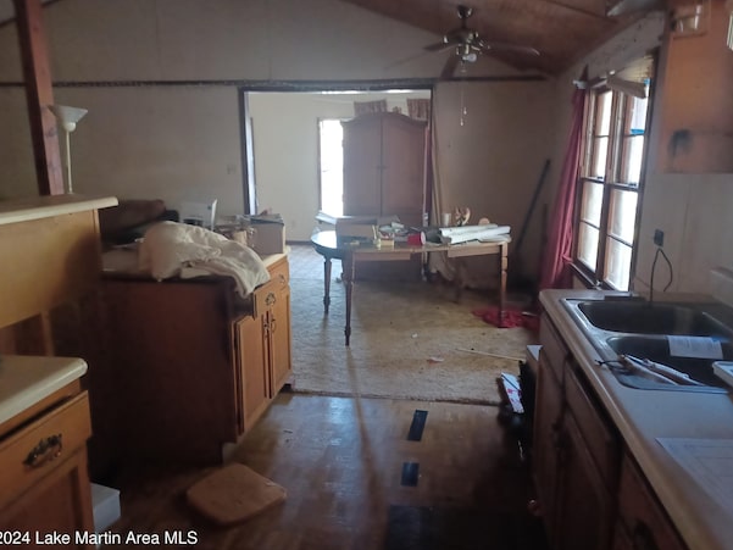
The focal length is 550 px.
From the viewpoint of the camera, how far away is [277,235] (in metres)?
3.07

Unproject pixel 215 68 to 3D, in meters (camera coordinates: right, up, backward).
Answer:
(-1.58, 2.15, -5.73)

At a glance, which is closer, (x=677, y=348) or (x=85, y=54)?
(x=677, y=348)

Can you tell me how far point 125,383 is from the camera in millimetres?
2476

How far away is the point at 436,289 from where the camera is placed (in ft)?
18.5

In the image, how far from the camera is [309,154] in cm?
809

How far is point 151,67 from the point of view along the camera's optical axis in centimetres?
579

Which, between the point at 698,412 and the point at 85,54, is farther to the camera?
the point at 85,54

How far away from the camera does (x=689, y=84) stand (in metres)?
1.66

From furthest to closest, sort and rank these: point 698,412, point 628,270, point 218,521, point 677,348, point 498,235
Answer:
point 498,235, point 628,270, point 218,521, point 677,348, point 698,412

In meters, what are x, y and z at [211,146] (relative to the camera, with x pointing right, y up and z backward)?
(-1.66, 1.38, -5.91)

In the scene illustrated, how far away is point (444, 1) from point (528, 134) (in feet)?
5.87

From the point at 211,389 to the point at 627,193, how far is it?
276 centimetres

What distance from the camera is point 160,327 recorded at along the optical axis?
241 centimetres

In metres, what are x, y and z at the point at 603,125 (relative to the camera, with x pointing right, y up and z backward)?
(1.77, 1.12, -4.09)

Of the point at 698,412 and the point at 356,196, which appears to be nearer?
the point at 698,412

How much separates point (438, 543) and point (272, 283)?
4.73 feet

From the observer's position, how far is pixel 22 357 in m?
1.42

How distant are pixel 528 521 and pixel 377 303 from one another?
10.4 feet

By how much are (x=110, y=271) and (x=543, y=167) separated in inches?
175

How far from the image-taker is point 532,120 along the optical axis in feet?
18.1

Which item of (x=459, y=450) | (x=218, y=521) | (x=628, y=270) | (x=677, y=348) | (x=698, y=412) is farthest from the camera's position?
(x=628, y=270)

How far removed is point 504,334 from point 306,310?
1.74m
